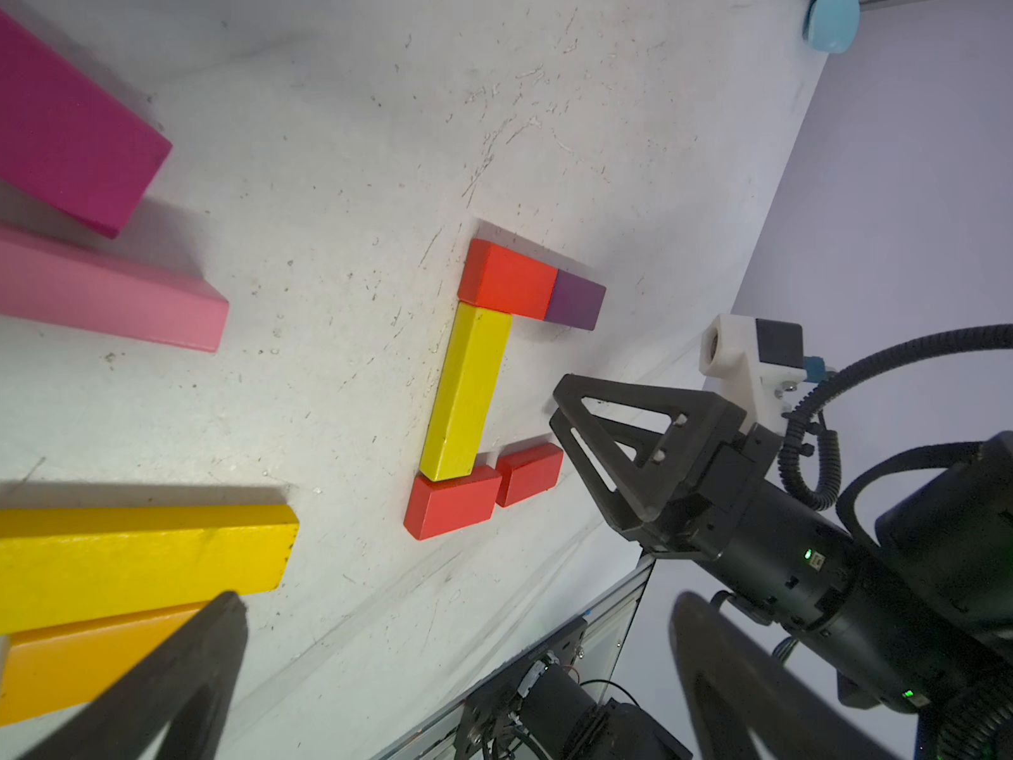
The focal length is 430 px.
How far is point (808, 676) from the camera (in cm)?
52.8
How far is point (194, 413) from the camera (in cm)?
15.0
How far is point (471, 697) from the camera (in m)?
0.38
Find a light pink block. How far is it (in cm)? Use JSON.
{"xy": [50, 283], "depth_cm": 9.4}
